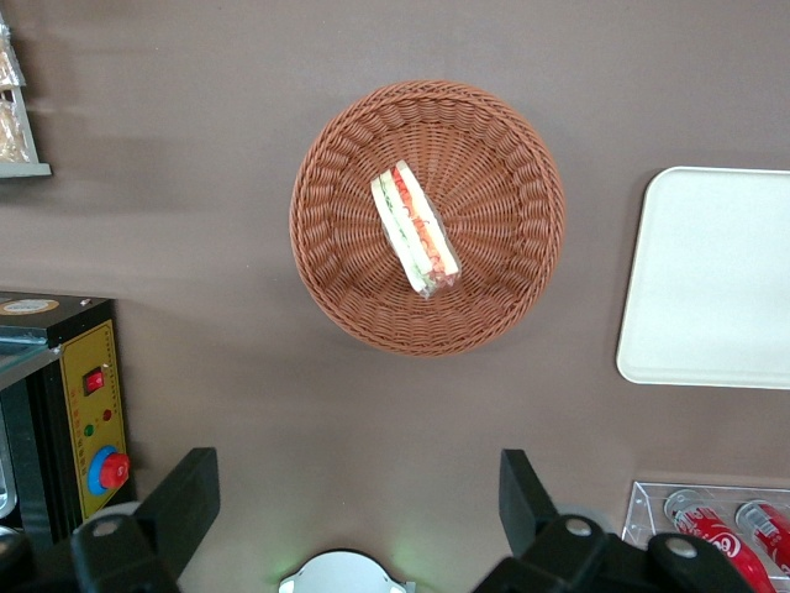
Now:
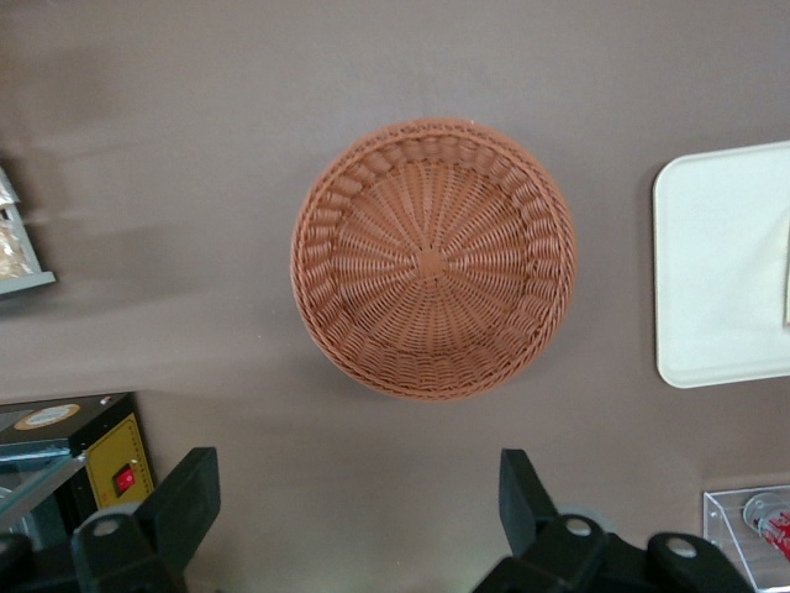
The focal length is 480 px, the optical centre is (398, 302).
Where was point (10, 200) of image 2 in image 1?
[16, 82]
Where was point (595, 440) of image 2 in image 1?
[547, 418]
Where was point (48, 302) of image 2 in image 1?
[41, 194]
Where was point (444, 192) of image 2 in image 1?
[451, 157]
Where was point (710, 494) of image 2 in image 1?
[639, 484]
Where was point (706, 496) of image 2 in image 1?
[636, 484]
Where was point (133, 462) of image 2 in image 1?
[105, 366]
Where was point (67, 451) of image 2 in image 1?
[43, 341]
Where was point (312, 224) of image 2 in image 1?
[319, 164]
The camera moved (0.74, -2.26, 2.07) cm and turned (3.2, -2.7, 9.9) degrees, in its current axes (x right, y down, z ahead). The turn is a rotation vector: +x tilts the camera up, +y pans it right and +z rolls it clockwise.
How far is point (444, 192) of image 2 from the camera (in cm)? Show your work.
Match in image 1: (451, 157)
Lens distortion: small
Without the rotation = (451, 157) rotated by (-3.2, 2.7, -9.9) degrees = (450, 176)
Disparity in y = 176 - 192 = -16 px
Pixels from centre = 176 - 302 = -126 px
Depth = (focal length * move down - pixels from centre * move ahead) / disparity = (480 * (-2.26) - (-126) * 2.07) / (-16) = (-1084.8 - (-260.82)) / (-16) = -823.98 / (-16) = 51.5 cm
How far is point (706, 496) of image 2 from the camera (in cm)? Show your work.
Match in image 1: (636, 484)
Lens distortion: small
Without the rotation = (636, 484) rotated by (-3.2, 2.7, -9.9) degrees = (702, 472)
Disparity in y = 472 - 496 = -24 px
Pixels from centre = 472 - 302 = 170 px
Depth = (focal length * move down - pixels from centre * move ahead) / disparity = (480 * (-2.26) - 170 * 2.07) / (-24) = (-1084.8 - 351.9) / (-24) = -1436.7 / (-24) = 59.9 cm
